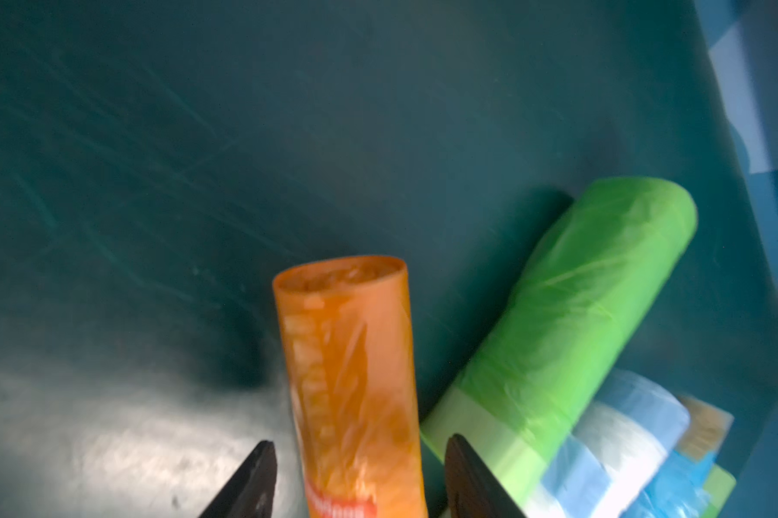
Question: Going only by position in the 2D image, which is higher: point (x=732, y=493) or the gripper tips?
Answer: the gripper tips

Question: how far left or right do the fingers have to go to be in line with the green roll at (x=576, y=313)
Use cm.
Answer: 9 centimetres to the right

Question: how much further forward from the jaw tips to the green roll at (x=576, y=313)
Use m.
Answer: 0.03 metres

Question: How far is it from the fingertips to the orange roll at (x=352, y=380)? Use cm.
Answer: 4 centimetres

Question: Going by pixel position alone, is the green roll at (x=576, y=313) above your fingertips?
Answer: yes

